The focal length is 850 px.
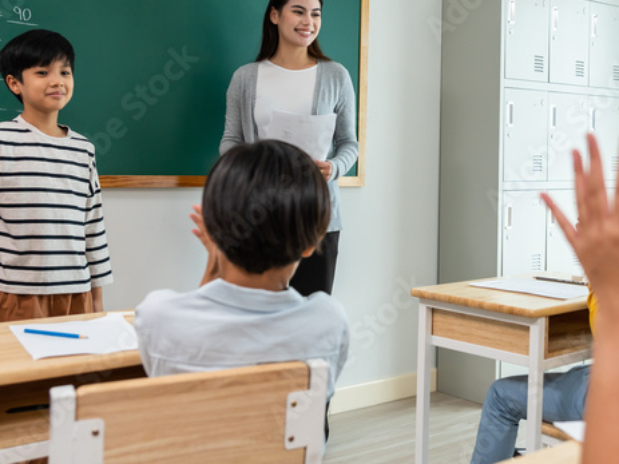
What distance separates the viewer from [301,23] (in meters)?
3.40

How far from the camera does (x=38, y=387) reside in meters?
1.87

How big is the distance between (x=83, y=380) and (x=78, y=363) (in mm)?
183

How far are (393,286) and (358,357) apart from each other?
0.39 m

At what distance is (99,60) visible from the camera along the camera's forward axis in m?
3.25

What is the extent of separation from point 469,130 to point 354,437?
1.60 metres

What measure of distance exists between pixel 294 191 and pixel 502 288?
142cm

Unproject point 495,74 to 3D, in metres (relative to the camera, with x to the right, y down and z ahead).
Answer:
(0.91, -0.77, 4.02)

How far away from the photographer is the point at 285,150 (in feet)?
5.05

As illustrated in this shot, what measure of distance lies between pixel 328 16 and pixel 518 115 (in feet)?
3.49

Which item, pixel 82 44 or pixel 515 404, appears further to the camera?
pixel 82 44

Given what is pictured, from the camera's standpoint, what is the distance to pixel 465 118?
4.20 meters

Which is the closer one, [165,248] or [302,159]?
[302,159]

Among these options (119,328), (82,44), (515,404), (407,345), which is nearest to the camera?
(119,328)

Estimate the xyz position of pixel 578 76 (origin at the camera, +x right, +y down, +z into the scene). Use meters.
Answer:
(1.43, -0.83, 4.34)

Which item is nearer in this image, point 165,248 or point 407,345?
point 165,248

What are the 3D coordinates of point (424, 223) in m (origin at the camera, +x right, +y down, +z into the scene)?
(0.60, -0.04, 4.33)

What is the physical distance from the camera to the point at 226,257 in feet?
4.99

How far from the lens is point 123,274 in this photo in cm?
339

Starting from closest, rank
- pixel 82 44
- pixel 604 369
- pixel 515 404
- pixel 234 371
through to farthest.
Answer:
pixel 604 369, pixel 234 371, pixel 515 404, pixel 82 44

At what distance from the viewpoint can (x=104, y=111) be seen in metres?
3.28

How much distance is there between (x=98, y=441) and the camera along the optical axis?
46.9 inches

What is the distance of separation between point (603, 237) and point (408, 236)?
141 inches
